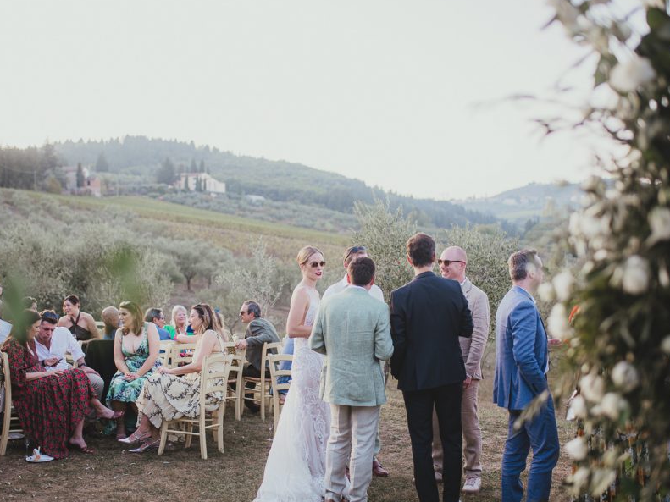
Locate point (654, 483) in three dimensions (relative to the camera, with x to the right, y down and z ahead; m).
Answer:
(1.00, 0.73, 2.10)

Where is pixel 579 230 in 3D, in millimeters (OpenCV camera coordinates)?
(839, -70, 2299)

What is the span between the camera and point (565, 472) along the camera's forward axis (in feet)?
24.2

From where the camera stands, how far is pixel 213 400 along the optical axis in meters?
8.52

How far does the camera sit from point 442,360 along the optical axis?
5.52m

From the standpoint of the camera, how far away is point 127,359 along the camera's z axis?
352 inches

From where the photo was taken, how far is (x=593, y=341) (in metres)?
2.24

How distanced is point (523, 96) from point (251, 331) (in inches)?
347

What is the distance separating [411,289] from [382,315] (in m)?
0.34

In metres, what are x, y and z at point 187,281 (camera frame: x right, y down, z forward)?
(-8.47, 1.75, 38.38)

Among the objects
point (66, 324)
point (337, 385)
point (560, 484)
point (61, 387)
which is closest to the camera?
point (337, 385)

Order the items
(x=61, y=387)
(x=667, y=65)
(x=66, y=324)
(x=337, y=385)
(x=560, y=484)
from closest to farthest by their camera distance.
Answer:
(x=667, y=65) < (x=337, y=385) < (x=560, y=484) < (x=61, y=387) < (x=66, y=324)

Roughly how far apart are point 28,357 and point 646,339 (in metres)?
7.70

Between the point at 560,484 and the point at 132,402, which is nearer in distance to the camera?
the point at 560,484

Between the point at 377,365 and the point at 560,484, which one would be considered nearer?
the point at 377,365

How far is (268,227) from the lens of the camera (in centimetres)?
6757

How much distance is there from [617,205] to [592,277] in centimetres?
26

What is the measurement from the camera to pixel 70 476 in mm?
7228

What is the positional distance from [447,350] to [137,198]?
7580cm

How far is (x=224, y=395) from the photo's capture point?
8.60m

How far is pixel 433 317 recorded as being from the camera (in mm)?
5558

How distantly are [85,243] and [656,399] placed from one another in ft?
91.6

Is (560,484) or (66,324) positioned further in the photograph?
(66,324)
